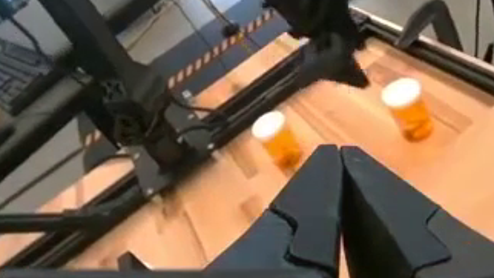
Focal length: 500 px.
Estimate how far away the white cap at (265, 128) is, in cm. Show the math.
Real size ≈ 4.7 cm
Endpoints: (256, 138), (282, 112)
Apparent size = √((282 − 256)² + (138 − 112)²) = 37 px
Distance from the camera = focal length × real size / apparent size = 500 × 4.7 / 37 = 63.5 cm
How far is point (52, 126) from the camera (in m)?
1.015
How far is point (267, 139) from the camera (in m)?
0.641
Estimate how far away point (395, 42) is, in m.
0.744
